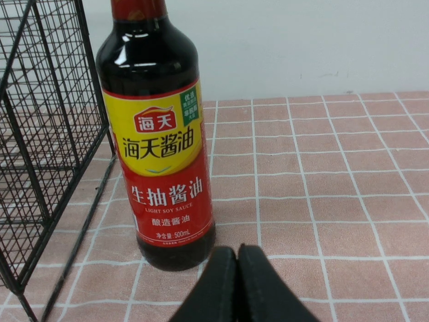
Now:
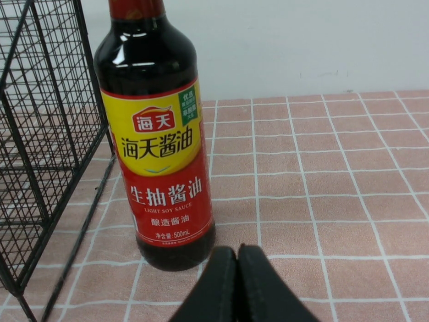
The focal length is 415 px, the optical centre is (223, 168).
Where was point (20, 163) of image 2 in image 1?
[21, 163]
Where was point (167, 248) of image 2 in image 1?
[168, 248]
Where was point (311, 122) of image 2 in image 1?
[312, 123]
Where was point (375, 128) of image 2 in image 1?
[375, 129]
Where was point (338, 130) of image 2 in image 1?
[339, 130]
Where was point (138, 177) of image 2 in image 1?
[139, 177]
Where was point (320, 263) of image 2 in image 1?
[320, 264]
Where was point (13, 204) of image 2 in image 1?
[14, 203]
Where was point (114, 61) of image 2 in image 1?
[116, 62]
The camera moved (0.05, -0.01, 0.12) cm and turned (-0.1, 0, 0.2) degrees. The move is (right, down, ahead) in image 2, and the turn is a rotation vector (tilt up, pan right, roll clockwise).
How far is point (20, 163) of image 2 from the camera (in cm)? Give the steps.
Same point in image 1: (21, 163)
Lens distortion: small
With the camera's turn undone = (21, 163) rotated by (0.1, 0, -0.2) degrees = (21, 163)
Parallax in x = 21 - 20 = 1 px, too small to triangulate
Depth ≈ 47.6 cm
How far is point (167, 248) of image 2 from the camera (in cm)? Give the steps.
Same point in image 1: (168, 248)
Lens distortion: small
With the camera's turn undone = (168, 248) rotated by (0.1, 0, -0.2) degrees = (168, 247)
Parallax in x = 168 - 167 = 1 px, too small to triangulate
Depth ≈ 30.0 cm
